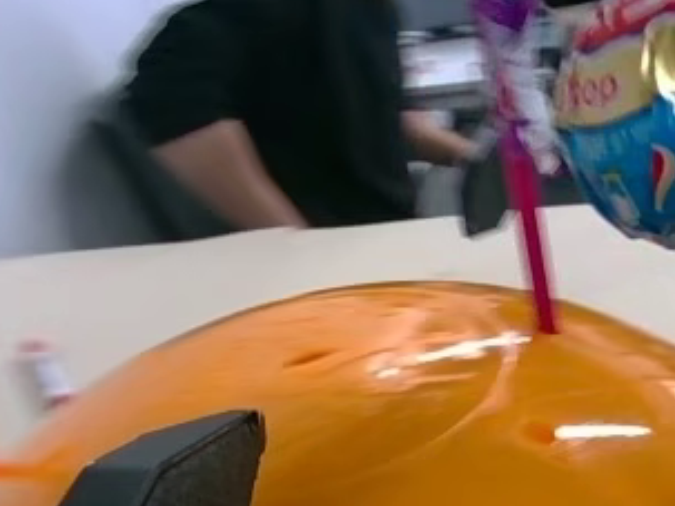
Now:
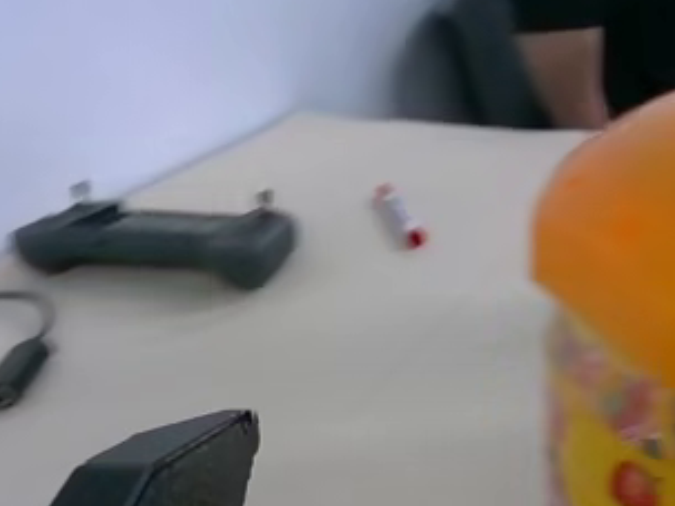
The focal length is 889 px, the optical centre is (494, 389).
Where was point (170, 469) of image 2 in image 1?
on the gripper
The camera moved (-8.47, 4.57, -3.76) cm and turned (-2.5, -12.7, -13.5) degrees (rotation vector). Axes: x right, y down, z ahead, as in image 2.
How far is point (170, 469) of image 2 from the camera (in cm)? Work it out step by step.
In image 1: it moves with the camera, so can't triangulate
Depth ≈ 7.7 cm
